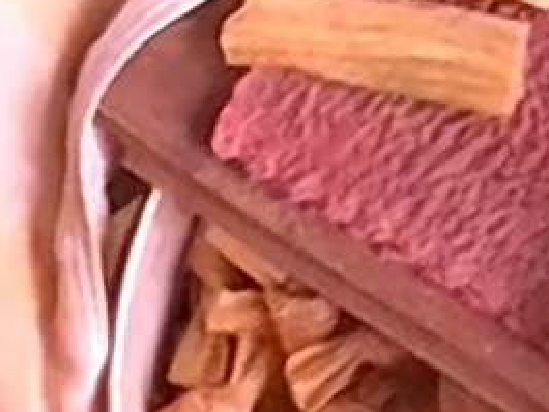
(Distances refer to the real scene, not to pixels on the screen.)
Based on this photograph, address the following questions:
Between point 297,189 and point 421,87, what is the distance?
0.043 meters

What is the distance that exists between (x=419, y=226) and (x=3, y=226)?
0.354ft

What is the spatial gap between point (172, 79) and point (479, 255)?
96 mm

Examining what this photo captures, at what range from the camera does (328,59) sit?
39.2 cm

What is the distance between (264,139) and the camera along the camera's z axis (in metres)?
0.388

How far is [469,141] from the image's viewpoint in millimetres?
387

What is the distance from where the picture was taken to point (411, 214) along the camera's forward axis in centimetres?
38.1

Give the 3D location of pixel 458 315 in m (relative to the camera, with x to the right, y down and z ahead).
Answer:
(0.048, 0.028, 0.377)

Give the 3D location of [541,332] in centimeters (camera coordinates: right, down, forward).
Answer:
(6.8, 3.2, 37.1)

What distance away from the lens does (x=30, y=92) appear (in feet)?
1.246

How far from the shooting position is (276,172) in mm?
387

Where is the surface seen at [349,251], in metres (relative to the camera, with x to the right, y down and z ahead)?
(0.020, 0.012, 0.385)

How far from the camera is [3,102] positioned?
37.5 centimetres

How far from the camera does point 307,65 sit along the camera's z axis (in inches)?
15.39

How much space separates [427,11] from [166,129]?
0.078 m

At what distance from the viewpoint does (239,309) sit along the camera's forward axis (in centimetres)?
42.8

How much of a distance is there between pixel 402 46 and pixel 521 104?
3.5 cm
